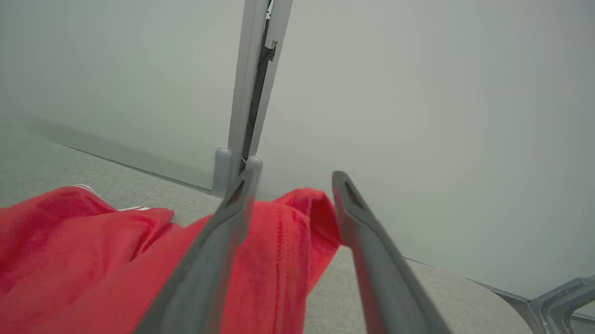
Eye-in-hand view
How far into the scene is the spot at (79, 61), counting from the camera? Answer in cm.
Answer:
47.3 cm.
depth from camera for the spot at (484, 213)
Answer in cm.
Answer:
53.7 cm.
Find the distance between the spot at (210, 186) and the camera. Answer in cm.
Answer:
62.3 cm.
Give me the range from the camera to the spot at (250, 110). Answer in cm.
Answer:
50.1 cm.
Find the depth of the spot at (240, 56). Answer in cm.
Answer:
42.5 cm.
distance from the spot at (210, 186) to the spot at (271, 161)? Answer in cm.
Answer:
19.3 cm.
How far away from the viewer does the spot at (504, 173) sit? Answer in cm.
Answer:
47.2 cm.
